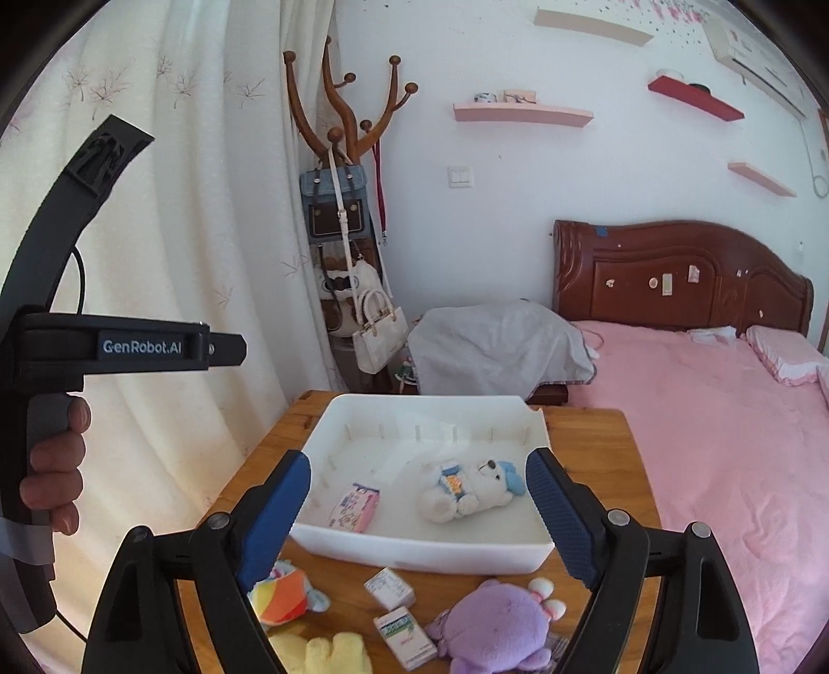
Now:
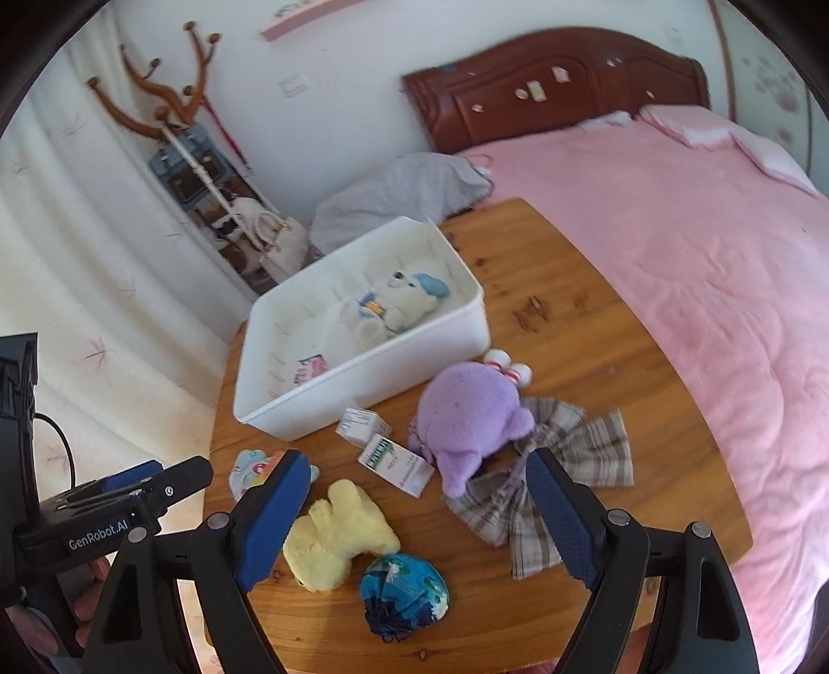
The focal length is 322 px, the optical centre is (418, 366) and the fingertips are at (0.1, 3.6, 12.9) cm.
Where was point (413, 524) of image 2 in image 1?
out of view
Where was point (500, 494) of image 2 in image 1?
out of view
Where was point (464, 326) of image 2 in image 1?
[528, 557]
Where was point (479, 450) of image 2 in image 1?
[491, 669]
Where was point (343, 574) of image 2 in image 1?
out of view
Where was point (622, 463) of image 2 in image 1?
out of view
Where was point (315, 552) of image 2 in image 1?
out of view
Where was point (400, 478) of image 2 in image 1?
[407, 658]
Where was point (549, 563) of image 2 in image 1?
out of view
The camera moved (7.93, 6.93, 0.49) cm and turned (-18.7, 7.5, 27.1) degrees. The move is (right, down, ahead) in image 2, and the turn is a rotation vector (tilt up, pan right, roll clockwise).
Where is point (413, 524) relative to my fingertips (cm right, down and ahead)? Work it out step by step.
In image 1: out of view, so can't triangulate
Depth by eye ~ 29.1 cm
Right of the camera ~ -0.5 cm
Down from the camera ~ 15.7 cm
Offset = (right, down, depth) - fingertips = (-0.5, 15.7, 29.1) - (0.1, 3.6, 12.9) = (-0.6, 12.1, 16.2) cm
Is that point where the fingertips would close? no
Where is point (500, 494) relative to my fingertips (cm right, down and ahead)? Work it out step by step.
In image 1: out of view, so can't triangulate
Depth by eye ~ 23.1 cm
Right of the camera ~ 6.4 cm
Down from the camera ~ 10.0 cm
Offset = (right, down, depth) - fingertips = (6.4, 10.0, 23.1) - (0.1, 3.6, 12.9) = (6.3, 6.4, 10.2) cm
Is that point where the fingertips would close? no
